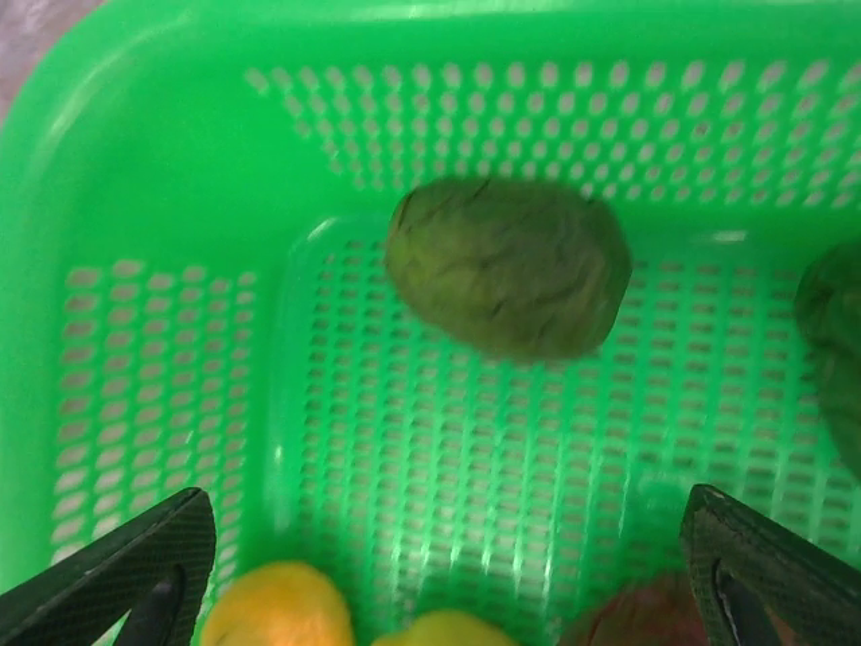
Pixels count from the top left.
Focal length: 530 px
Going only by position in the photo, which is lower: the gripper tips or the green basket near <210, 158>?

the gripper tips

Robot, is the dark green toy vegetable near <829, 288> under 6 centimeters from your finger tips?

no

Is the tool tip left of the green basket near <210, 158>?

no

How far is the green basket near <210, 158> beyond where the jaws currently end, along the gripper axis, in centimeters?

9 centimeters

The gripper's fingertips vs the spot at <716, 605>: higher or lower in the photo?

higher

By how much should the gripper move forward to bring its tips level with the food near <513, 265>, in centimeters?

6 centimeters

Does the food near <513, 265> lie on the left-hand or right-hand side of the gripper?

right

